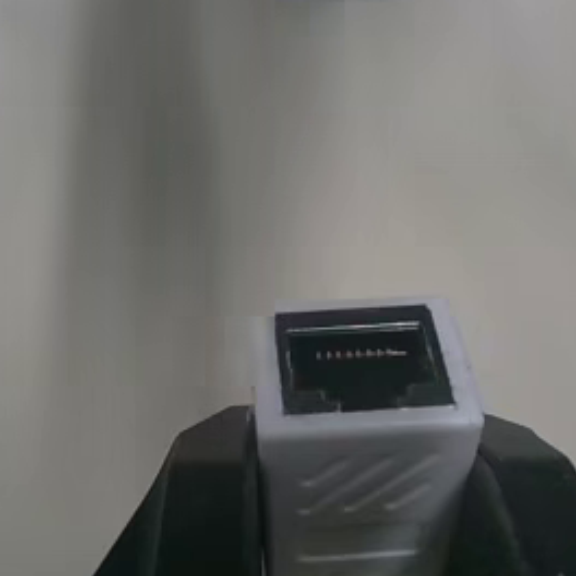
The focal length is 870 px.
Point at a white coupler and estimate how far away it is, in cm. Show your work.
Position in the image: (369, 448)
Edge pixels: (261, 470), (475, 459)
Size in pixels = √((475 − 261)² + (470 − 459)²) = 214 px
Actual size ≈ 2.0 cm
Depth = focal length × actual size / size in pixels = 870 × 2.0 / 214 = 8.1 cm
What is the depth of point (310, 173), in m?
0.14
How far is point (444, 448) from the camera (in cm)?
7.8
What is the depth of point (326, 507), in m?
0.08
